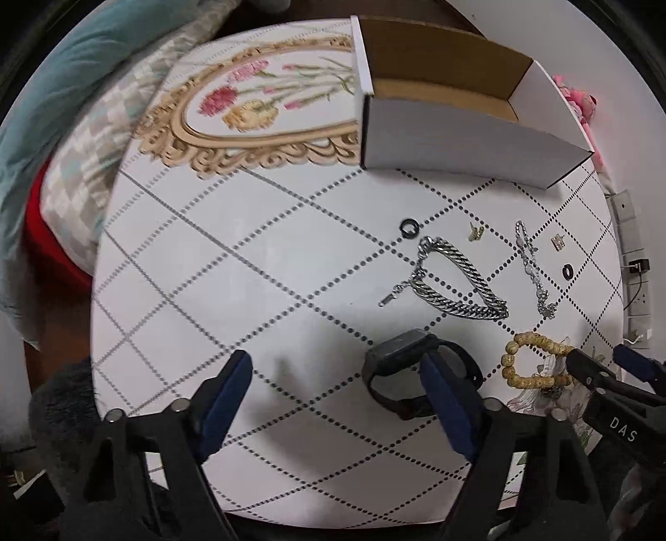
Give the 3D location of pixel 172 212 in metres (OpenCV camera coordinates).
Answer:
(-0.132, -0.058, 0.173)

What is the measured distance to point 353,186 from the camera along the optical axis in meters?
0.17

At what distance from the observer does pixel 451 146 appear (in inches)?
5.38

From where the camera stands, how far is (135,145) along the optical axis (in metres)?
0.19

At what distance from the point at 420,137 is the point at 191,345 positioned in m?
0.20

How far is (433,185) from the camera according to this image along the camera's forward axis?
167 millimetres

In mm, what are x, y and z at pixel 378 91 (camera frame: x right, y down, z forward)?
(38, -171, 179)

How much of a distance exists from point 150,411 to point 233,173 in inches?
8.10

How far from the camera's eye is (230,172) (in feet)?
0.57

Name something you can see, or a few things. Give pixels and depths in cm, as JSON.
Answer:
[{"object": "open cardboard box", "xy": [470, 137], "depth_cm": 12.4}, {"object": "black watch", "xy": [399, 366], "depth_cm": 12.3}, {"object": "tabletop", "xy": [249, 258], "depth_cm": 16.4}]

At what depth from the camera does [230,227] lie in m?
0.17

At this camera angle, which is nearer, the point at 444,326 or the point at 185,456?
the point at 185,456

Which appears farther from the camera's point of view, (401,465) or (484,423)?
(401,465)

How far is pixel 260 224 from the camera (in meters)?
0.17

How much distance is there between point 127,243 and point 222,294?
0.12 metres

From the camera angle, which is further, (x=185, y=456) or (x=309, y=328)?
(x=309, y=328)

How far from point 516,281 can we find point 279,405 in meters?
0.19

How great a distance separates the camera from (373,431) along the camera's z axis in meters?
0.15
